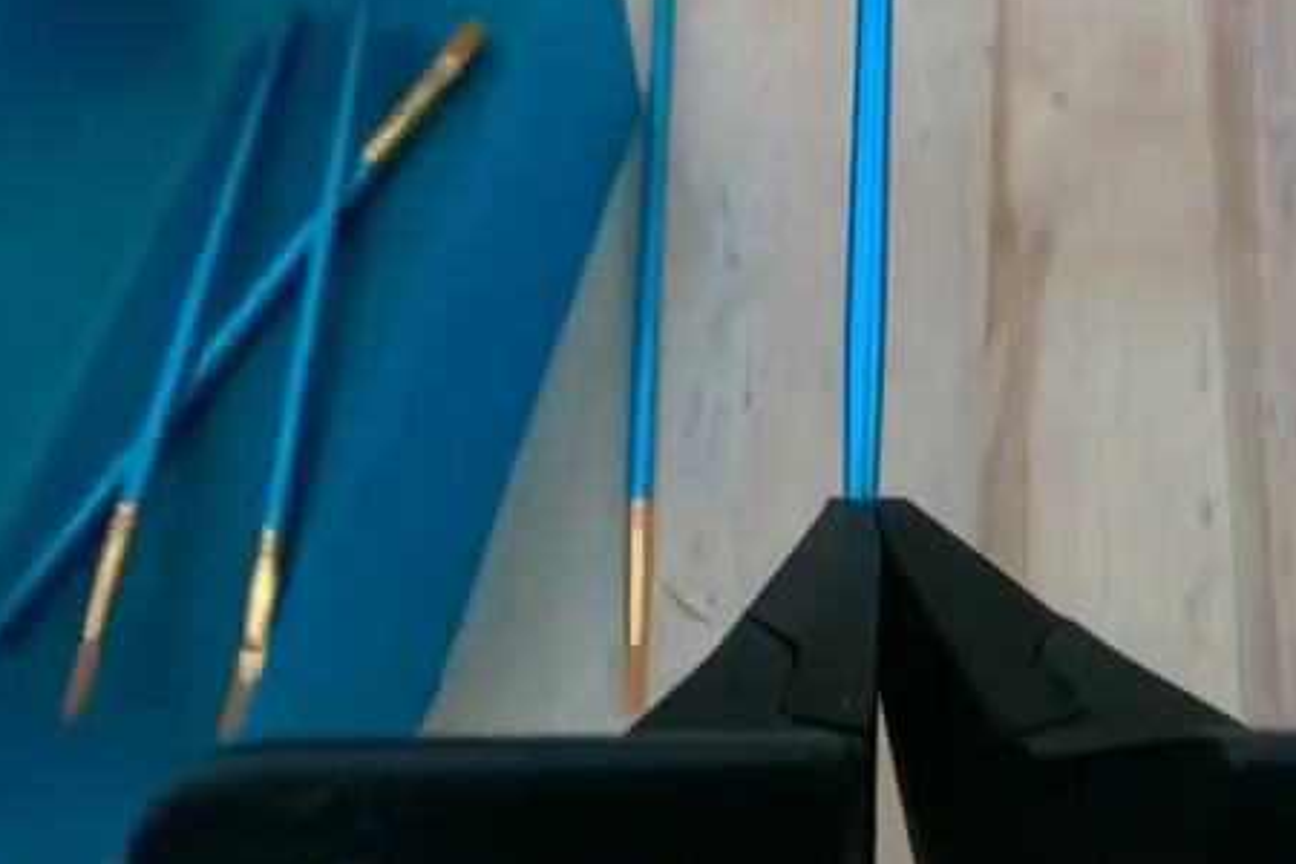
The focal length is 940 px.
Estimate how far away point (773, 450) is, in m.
0.192
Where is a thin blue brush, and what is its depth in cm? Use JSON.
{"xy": [139, 470], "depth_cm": 20.0}
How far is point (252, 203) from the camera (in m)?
0.224
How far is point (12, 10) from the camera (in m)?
0.190
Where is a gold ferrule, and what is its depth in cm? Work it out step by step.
Location: (459, 53)
Endpoints: (368, 163), (479, 27)
Size in the image = √((479 − 368)² + (163 − 27)²) = 176 px
True size ≈ 4.2 cm
Depth = focal length × true size / size in the image = 940 × 4.2 / 176 = 22.4 cm
